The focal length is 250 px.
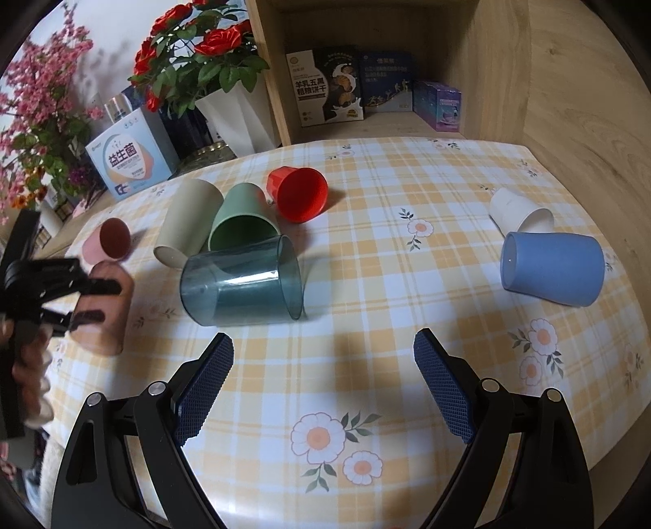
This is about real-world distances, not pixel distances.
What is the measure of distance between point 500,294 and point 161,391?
10.21 inches

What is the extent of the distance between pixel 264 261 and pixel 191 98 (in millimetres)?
406

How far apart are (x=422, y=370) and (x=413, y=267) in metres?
0.15

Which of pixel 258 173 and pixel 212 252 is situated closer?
pixel 212 252

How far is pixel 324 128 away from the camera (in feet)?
1.91

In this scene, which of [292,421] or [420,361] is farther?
[292,421]

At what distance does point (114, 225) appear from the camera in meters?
0.31

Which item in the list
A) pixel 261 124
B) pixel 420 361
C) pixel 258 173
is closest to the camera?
pixel 420 361

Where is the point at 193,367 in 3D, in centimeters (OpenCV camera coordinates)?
(-4.8, 3.6, 8.1)

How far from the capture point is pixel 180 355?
20.6cm

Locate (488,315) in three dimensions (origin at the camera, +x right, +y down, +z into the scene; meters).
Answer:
(0.148, 0.040, 0.185)

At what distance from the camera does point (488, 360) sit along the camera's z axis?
0.16 metres

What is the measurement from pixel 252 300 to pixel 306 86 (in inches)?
23.69

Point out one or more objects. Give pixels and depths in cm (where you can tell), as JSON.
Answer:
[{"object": "smoky blue-grey clear tumbler", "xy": [242, 281]}, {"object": "white cup", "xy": [518, 210], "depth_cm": 19.2}, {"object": "blue cup", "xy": [553, 266]}, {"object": "small red cup", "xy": [300, 199], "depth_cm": 29.6}]

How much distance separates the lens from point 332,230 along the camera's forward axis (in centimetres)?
28.3

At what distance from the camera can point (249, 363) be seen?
0.639 ft

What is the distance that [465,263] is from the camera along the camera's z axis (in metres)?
0.22

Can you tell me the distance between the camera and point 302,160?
1.365ft
